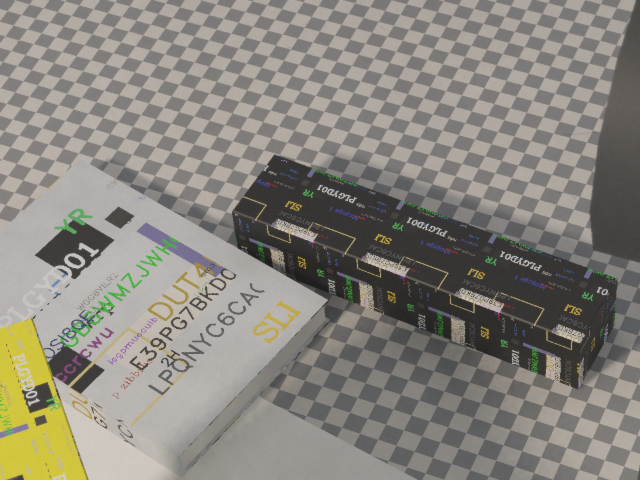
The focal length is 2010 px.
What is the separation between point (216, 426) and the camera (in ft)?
3.331

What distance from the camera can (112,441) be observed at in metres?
1.023

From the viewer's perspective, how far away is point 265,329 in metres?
1.040

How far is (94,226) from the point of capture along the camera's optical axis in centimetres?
109.4

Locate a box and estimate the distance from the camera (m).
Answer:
[428,270], 1.030 m

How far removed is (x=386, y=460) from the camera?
100.5 cm

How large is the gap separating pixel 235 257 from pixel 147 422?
0.113 meters

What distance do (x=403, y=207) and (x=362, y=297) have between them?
0.172 feet

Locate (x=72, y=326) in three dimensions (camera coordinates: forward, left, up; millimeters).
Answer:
(1050, 129, -45)

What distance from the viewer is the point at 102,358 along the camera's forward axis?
3.396ft

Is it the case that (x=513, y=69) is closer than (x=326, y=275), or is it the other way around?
(x=326, y=275)

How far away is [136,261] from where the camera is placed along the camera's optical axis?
3.529 feet

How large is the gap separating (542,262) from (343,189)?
0.381 feet

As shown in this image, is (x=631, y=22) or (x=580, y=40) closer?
(x=631, y=22)

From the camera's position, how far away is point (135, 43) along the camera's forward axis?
1212 millimetres

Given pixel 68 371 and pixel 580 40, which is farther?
pixel 580 40

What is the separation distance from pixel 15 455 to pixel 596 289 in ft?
1.182

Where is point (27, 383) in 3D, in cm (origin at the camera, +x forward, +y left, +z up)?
(78.9, 11.5, -5.6)
